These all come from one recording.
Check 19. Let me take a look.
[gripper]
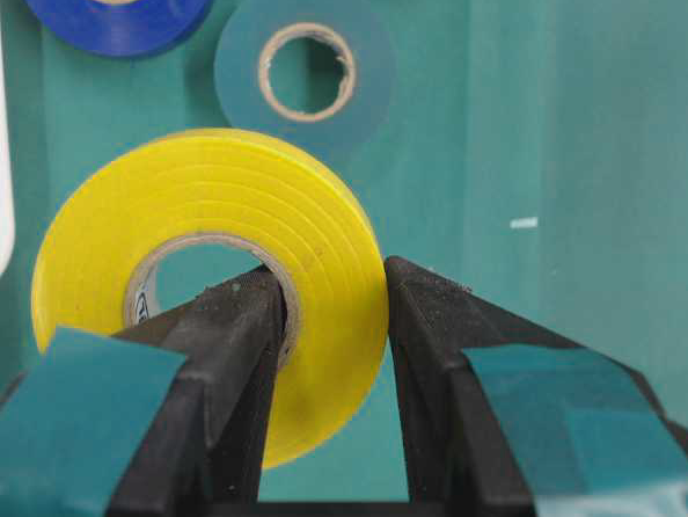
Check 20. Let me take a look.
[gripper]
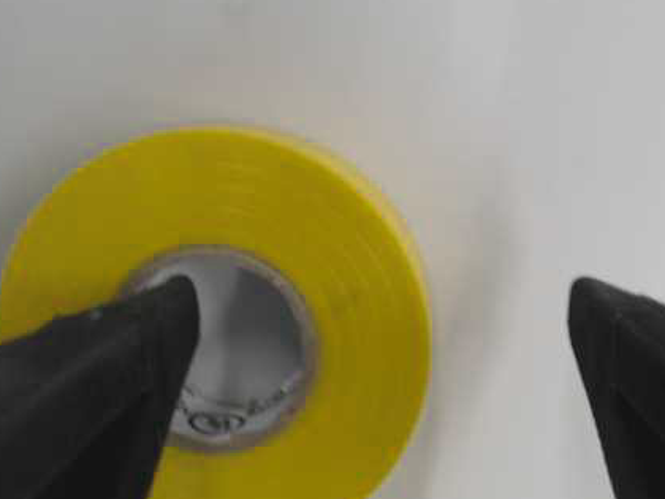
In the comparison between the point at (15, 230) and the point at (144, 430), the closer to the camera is the point at (144, 430).
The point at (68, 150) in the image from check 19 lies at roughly 29.3 cm from the camera.
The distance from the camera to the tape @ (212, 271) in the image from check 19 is 30.4 cm.
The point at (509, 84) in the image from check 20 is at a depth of 17.1 cm.
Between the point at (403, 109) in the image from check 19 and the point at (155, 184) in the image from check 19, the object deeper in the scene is the point at (403, 109) in the image from check 19.
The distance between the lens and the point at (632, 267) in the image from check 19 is 32.2 cm.
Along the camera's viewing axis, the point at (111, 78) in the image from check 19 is 29.1 cm out.
